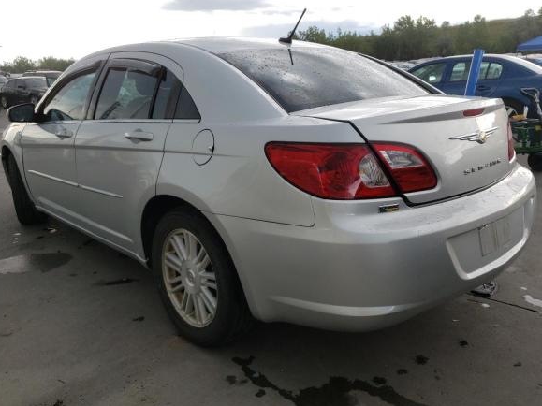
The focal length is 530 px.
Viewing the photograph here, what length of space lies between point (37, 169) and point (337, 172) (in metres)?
3.01

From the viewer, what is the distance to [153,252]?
2.94 metres

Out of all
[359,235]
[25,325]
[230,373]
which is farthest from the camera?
[25,325]

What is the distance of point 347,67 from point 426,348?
63.9 inches

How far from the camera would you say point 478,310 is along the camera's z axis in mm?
3086

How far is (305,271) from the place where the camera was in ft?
6.94

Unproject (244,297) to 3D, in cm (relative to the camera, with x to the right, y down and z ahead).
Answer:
(-13, 45, 252)

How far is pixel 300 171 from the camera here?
6.90 ft

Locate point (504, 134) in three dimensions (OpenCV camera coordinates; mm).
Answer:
(1183, -349, 2669)

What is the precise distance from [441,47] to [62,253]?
70.7 metres

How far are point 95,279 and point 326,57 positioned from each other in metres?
2.20

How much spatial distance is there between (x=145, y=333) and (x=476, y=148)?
1990 mm

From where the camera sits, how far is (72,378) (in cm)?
254

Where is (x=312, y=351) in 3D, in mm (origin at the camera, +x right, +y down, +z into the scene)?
(212, 762, 2711)

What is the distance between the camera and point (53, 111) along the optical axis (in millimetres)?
4028

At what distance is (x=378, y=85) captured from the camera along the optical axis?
2968mm

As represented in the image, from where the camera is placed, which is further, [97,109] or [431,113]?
[97,109]

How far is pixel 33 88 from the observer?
20.5m

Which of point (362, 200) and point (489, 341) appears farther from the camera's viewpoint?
point (489, 341)

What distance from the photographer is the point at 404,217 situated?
6.80ft

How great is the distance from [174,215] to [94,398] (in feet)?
3.04

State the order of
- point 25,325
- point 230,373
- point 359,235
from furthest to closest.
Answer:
point 25,325, point 230,373, point 359,235

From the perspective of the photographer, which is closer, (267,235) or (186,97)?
(267,235)
